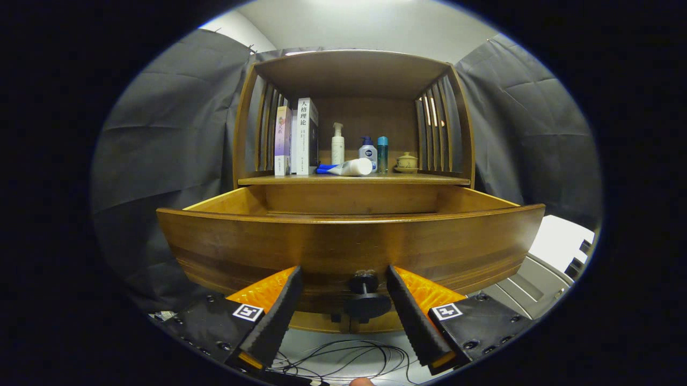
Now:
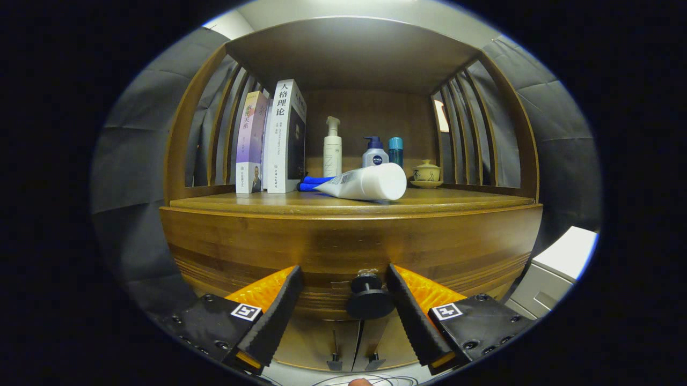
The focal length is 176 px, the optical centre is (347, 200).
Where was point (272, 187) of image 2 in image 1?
[300, 171]
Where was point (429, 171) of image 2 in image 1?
[407, 161]
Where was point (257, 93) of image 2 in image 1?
[285, 107]
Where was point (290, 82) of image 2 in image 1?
[307, 100]
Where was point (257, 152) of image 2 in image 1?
[287, 148]
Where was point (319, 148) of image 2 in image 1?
[328, 144]
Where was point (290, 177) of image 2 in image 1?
[310, 164]
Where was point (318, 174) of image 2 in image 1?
[328, 162]
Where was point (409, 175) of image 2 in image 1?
[393, 163]
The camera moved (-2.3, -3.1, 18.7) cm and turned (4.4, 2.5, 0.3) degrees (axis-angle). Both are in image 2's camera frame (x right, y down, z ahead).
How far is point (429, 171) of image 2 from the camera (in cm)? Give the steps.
Match in image 1: (407, 161)
Lens distortion: too large to triangulate
Depth ~ 39.4 cm
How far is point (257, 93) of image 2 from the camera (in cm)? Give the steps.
Match in image 1: (285, 107)
Lens distortion: too large to triangulate
Depth ~ 25.4 cm
